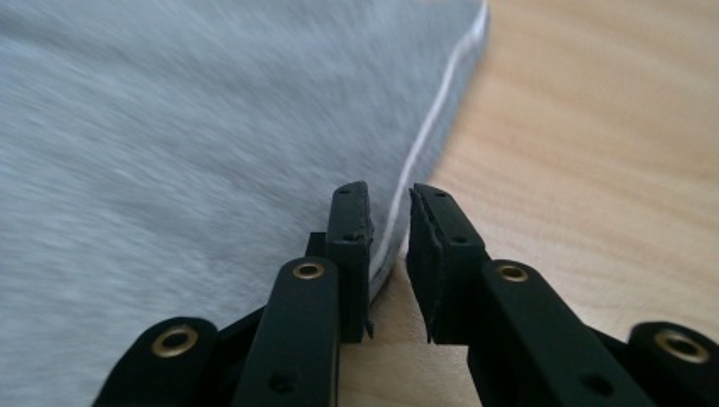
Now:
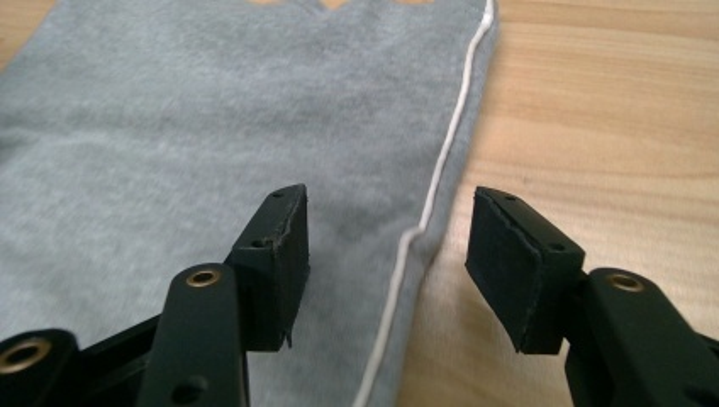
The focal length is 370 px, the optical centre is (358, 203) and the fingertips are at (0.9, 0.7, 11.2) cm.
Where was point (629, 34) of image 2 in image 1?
[624, 39]
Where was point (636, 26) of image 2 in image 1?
[631, 34]
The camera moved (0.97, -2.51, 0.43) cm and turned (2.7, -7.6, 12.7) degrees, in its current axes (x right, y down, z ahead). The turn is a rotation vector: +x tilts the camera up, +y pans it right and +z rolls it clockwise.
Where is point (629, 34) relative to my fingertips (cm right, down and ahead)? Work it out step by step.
In image 1: (624, 39)
Lens distortion: small
With the camera's turn undone = (624, 39) rotated by (-2.7, 7.6, -12.7) degrees = (652, -20)
Disparity in y = -20 - 34 = -54 px
Pixels from centre = -20 - 203 = -223 px
Depth = (focal length · move down - pixels from centre · move ahead) / disparity = (370 · (-2.51) - (-223) · 0.43) / (-54) = (-928.7 - (-95.89)) / (-54) = -832.81 / (-54) = 15.4 cm
Right of the camera = (x - centre x) · depth / focal length = (629 - 358) · 15.4 / 370 = 11.3 cm
Down from the camera = (y - centre y) · depth / focal length = (34 - 203) · 15.4 / 370 = -7.0 cm
From the fingertips = (right, down, depth) - fingertips = (11.3, -7.0, 15.4) - (0.9, 0.7, 11.2) = (10.4, -7.7, 4.2) cm
Would closing now pinch that exact spot? no
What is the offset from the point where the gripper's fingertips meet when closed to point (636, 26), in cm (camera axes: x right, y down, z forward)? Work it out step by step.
In image 1: (631, 34)
Lens distortion: small
With the camera's turn undone = (631, 34) rotated by (-2.7, 7.6, -12.7) degrees = (658, -28)
Disparity in y = -28 - 26 = -54 px
Pixels from centre = -28 - 203 = -231 px
Depth = (focal length · move down - pixels from centre · move ahead) / disparity = (370 · (-2.51) - (-231) · 0.43) / (-54) = (-928.7 - (-99.33)) / (-54) = -829.37 / (-54) = 15.4 cm
Right of the camera ≈ 11.7 cm
Down from the camera ≈ -7.5 cm
From the fingertips = (right, down, depth) - fingertips = (11.7, -7.5, 15.4) - (0.9, 0.7, 11.2) = (10.8, -8.2, 4.2) cm
Would closing now pinch that exact spot? no
